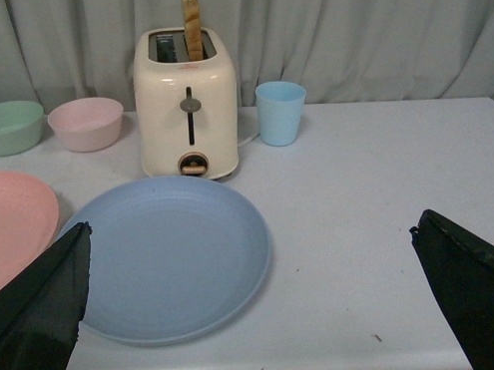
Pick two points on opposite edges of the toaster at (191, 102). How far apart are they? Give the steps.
Real size: about 12.5 cm
Edges: (136, 104), (237, 102)
Size in pixels = sqrt((237 - 136)^2 + (104 - 102)^2) = 101 px
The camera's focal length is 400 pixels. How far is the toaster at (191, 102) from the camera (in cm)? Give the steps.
Depth = focal length * real size / size in pixels = 400 * 12.5 / 101 = 49.5 cm
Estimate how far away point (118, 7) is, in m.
0.616
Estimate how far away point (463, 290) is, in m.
0.083
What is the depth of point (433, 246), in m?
0.091
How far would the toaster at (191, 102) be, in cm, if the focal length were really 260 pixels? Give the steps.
Depth = focal length * real size / size in pixels = 260 * 12.5 / 101 = 32.2 cm
